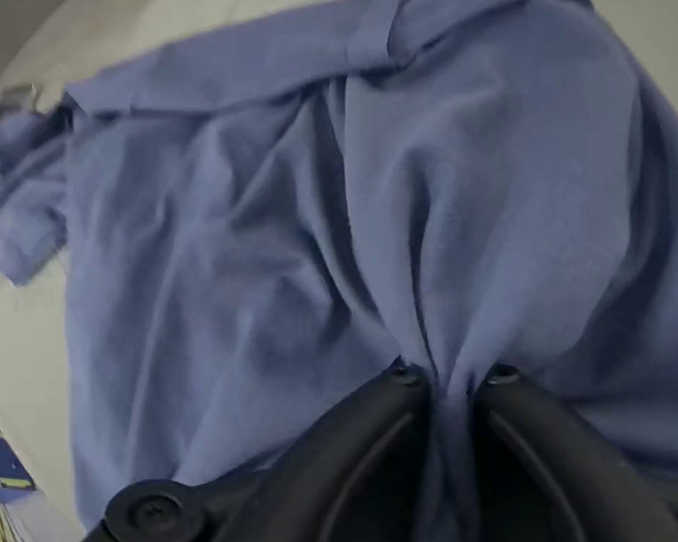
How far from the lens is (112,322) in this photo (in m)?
0.162

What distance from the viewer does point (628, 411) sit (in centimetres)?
9.9

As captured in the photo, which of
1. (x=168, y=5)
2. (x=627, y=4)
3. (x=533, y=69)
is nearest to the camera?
(x=533, y=69)

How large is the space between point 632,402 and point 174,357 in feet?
0.511

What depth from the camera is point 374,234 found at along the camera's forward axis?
0.136 metres

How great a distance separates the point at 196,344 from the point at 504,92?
0.151m

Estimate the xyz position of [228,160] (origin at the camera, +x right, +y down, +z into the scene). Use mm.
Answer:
(-50, -46, 175)

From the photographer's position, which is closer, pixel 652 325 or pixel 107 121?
pixel 652 325

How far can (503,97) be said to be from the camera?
0.137 m

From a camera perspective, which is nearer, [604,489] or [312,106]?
[604,489]

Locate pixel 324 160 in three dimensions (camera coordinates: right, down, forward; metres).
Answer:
(-0.007, -0.044, 0.166)

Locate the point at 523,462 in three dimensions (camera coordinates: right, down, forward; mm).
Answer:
(31, 37, 67)

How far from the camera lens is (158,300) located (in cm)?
16.1

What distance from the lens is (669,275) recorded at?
0.102 metres

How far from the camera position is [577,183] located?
113mm

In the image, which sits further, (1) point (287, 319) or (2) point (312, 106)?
(2) point (312, 106)

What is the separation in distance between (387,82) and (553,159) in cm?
8.4

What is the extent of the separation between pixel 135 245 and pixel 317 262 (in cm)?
8.5

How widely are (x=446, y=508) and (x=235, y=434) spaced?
0.067 meters

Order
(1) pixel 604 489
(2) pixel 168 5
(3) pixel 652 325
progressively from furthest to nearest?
(2) pixel 168 5
(3) pixel 652 325
(1) pixel 604 489

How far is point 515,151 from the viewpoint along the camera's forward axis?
0.421 feet

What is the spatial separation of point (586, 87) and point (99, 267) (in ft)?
0.723

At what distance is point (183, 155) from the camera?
0.189m
